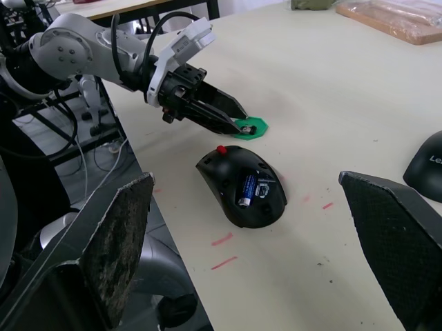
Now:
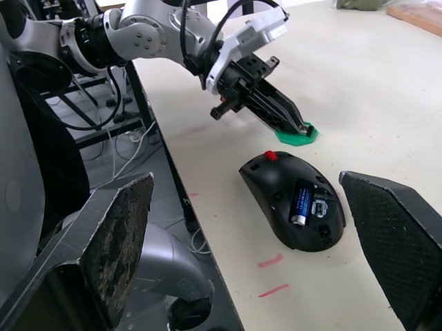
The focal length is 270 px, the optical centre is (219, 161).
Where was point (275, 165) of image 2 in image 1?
[225, 158]
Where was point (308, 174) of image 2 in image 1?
[252, 162]
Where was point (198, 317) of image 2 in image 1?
[185, 313]
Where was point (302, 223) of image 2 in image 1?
[247, 204]
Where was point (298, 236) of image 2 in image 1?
[245, 215]
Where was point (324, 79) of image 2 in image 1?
[276, 77]
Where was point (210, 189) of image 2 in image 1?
[171, 185]
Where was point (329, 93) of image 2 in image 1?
[279, 89]
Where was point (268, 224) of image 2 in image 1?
[221, 209]
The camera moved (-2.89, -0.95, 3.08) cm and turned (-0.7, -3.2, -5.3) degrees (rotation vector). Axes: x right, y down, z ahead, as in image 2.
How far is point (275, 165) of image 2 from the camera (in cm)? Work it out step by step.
Same point in image 1: (225, 158)
Lens distortion: small
Without the rotation = (225, 158) rotated by (0.7, 3.2, 5.3) degrees = (241, 156)
Shift in x = 241 − 275 = -34 px
Pixels from centre = 241 − 219 = 22 px
Depth = (focal length × move right − pixels from centre × move ahead) ÷ shift = (270 × (-2.89) − 22 × 3.08) ÷ (-34) = (-780.3 − 67.76) ÷ (-34) = -848.06 ÷ (-34) = 24.9 cm
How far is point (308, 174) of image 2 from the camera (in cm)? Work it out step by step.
Same point in image 1: (252, 162)
Lens distortion: small
Without the rotation = (252, 162) rotated by (0.7, 3.2, 5.3) degrees = (267, 162)
Shift in x = 267 − 308 = -41 px
Pixels from centre = 267 − 219 = 48 px
Depth = (focal length × move right − pixels from centre × move ahead) ÷ shift = (270 × (-2.89) − 48 × 3.08) ÷ (-41) = (-780.3 − 147.84) ÷ (-41) = -928.14 ÷ (-41) = 22.6 cm
